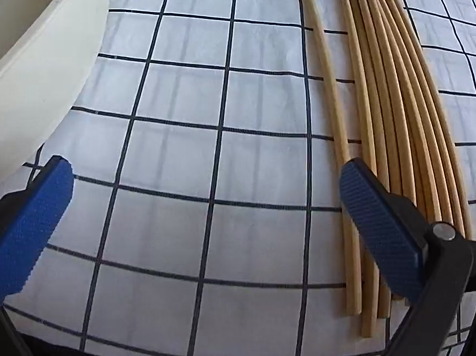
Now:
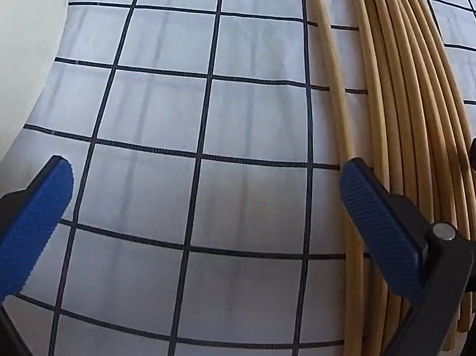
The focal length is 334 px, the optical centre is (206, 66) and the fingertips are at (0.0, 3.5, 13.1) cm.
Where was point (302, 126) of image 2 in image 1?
[301, 107]
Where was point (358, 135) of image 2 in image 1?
[347, 114]
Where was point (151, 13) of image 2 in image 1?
[176, 19]
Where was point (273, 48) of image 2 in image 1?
[278, 47]
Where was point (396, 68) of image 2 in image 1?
[377, 63]
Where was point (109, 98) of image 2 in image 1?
[144, 85]
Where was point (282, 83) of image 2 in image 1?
[285, 73]
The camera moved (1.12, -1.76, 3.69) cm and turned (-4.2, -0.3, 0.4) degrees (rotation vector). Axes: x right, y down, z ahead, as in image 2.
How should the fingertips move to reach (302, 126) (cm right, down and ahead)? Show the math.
In image 1: (301, 107)
Lens distortion: small
Corrected for the turn = (301, 107) rotated by (4.2, 0.3, -0.4) degrees = (302, 82)
Parallax in y = 82 − 126 = -44 px
Pixels from centre = 82 − 66 = 16 px
Depth = (focal length × move down − pixels from centre × move ahead) / parallax = (334 × (-1.76) − 16 × 3.69) / (-44) = (-587.84 − 59.04) / (-44) = -646.88 / (-44) = 14.7 cm
Right of the camera ≈ 4.4 cm
Down from the camera ≈ 2.8 cm
Offset = (right, down, depth) − fingertips = (4.4, 2.8, 14.7) − (0.0, 3.5, 13.1) = (4.4, -0.7, 1.6) cm
If I closed now, would that point be between the fingertips? no
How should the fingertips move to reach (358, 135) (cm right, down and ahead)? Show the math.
In image 1: (347, 114)
Lens distortion: significant, but it mostly cancels in the depth
Corrected for the turn = (347, 114) rotated by (4.2, 0.3, -0.4) degrees = (348, 88)
Parallax in y = 88 − 135 = -47 px
Pixels from centre = 88 − 66 = 22 px
Depth = (focal length × move down − pixels from centre × move ahead) / parallax = (334 × (-1.76) − 22 × 3.69) / (-47) = (-587.84 − 81.18) / (-47) = -669.02 / (-47) = 14.2 cm
Right of the camera ≈ 7.1 cm
Down from the camera ≈ 3.2 cm
Offset = (right, down, depth) − fingertips = (7.1, 3.2, 14.2) − (0.0, 3.5, 13.1) = (7.1, -0.3, 1.1) cm
If I closed now, would that point be between the fingertips? no
